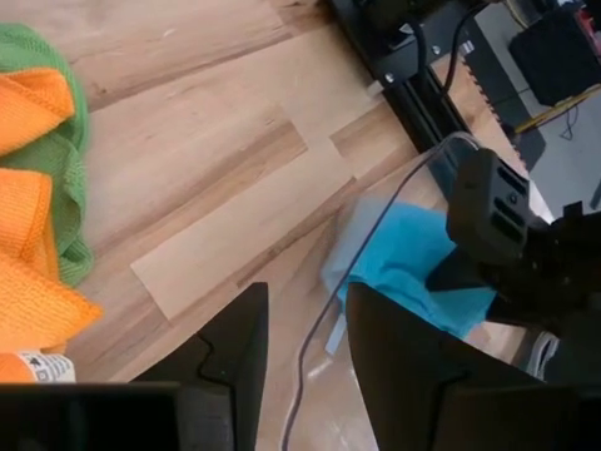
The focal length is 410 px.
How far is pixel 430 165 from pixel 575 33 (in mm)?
2686

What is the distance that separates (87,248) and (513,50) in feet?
10.156

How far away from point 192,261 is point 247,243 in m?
0.043

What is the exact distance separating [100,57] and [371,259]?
8.94 inches

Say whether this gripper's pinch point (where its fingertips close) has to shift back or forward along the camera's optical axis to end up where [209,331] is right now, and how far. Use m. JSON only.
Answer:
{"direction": "back", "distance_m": 0.035}

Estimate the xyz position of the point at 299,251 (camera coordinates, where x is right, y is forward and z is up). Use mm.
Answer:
(-1, 310, -20)

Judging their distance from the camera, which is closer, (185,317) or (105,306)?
(105,306)

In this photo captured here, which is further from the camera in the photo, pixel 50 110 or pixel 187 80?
pixel 187 80

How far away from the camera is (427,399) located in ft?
0.214

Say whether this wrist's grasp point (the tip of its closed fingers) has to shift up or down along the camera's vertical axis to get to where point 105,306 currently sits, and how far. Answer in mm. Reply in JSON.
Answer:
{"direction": "down", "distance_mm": 27}

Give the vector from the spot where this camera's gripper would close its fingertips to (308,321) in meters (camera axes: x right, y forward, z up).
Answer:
(0.002, 0.189, -0.051)

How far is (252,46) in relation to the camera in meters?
0.339

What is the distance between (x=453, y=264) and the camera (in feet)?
0.904

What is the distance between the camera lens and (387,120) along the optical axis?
16.36 inches

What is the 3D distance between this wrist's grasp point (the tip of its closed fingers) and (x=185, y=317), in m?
0.161

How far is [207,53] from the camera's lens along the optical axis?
12.19 inches

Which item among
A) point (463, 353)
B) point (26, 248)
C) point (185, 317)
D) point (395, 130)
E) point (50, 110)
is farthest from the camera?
point (395, 130)

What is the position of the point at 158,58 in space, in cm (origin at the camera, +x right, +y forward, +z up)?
(-10.2, 28.4, 11.9)

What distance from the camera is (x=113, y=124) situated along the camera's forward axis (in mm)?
252

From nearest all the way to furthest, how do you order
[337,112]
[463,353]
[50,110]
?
[463,353], [50,110], [337,112]

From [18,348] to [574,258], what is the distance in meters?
0.265

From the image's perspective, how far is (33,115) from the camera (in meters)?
0.196

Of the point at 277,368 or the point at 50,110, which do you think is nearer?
the point at 50,110

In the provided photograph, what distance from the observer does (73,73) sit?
0.245m

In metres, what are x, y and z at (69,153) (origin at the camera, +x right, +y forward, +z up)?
(-0.124, 0.210, 0.039)

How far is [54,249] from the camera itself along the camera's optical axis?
0.642 feet
